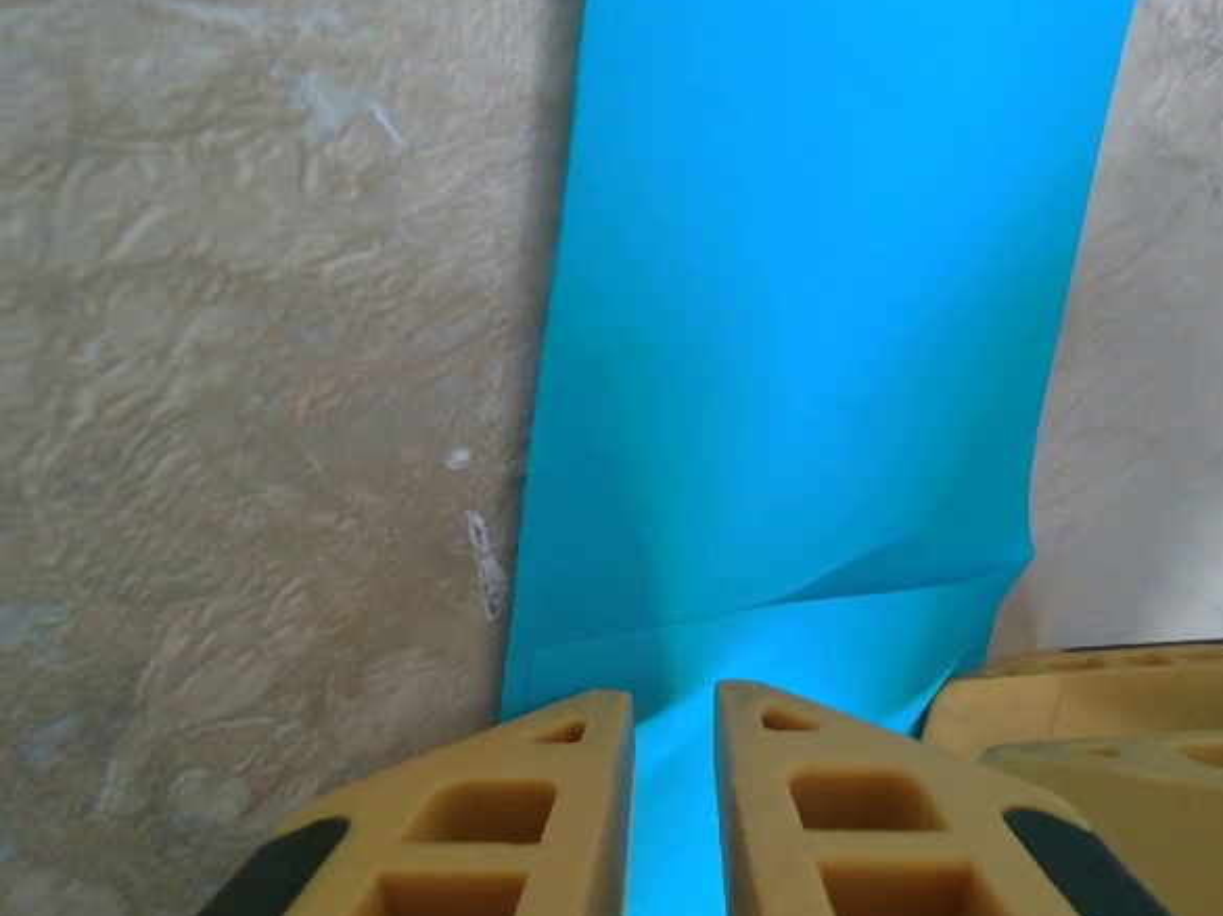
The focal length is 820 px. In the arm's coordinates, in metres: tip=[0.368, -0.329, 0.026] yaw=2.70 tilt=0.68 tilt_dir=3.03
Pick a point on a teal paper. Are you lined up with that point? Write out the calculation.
Teal paper: pixel (839, 134)
Going straight down, the gripper lands at: (639, 696)
Offset right in the picture ~ 0.027 m
Offset up in the picture ~ 0.066 m
Picture right, in the arm's axes = (cos(yaw), sin(yaw)) = (cos(2.70), sin(2.70)) = (-0.904, 0.427)
Picture up, in the arm's axes = (-sin(yaw), cos(yaw)) = (-0.427, -0.904)
Move = offset right * picture right + offset up * picture up = 0.027 * (-0.904, 0.427) + 0.066 * (-0.427, -0.904) = (-0.053, -0.048) m
Goal = tip + move = (0.368, -0.329) + (-0.053, -0.048) = (0.315, -0.377) m
Distance to move = sqrt((-0.053)**2 + (-0.048)**2) = 0.072 m
Lined up (within 0.02 m)? 0.072 >= 0.02, so no
